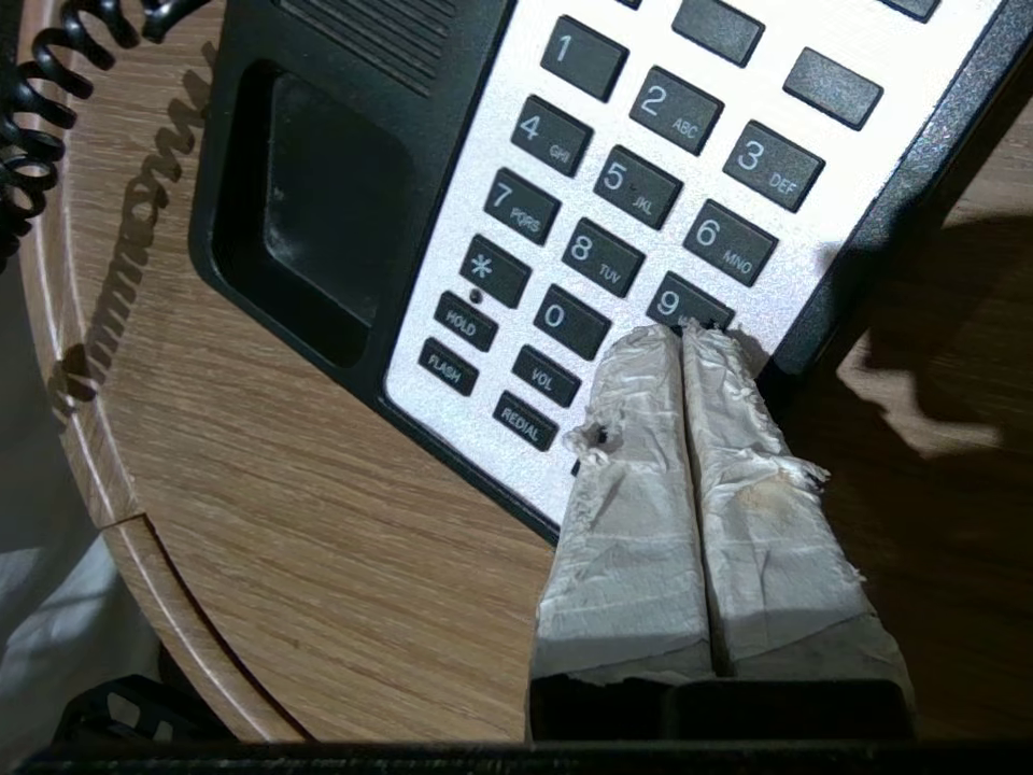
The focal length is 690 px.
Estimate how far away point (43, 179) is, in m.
0.209
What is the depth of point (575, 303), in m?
0.134
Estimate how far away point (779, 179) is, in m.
0.111
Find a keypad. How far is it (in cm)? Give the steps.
Pixel: (600, 256)
Edges: (572, 238), (634, 278)
Apparent size = sqrt((634 - 572)**2 + (278 - 238)**2) = 74 px
Actual size ~ 1.4 cm
Depth = focal length * actual size / apparent size = 690 * 1.4 / 74 = 13.1 cm
